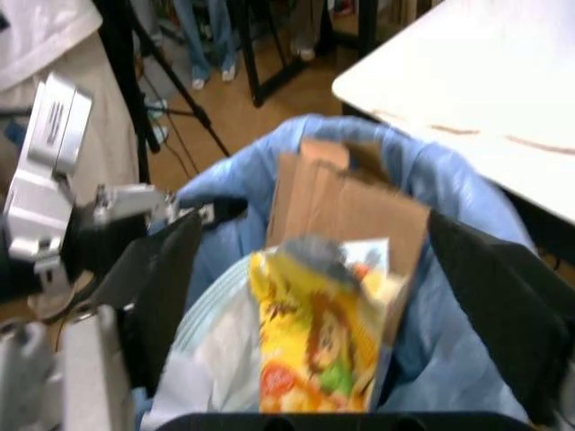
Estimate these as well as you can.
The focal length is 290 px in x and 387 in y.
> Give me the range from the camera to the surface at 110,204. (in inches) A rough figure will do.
8 in
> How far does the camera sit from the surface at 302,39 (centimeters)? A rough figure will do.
204 cm
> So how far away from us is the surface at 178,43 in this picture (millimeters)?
2628 mm
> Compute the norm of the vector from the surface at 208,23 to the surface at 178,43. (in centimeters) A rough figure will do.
51 cm
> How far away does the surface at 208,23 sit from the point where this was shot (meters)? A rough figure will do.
2.28 m
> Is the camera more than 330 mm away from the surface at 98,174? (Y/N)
Y
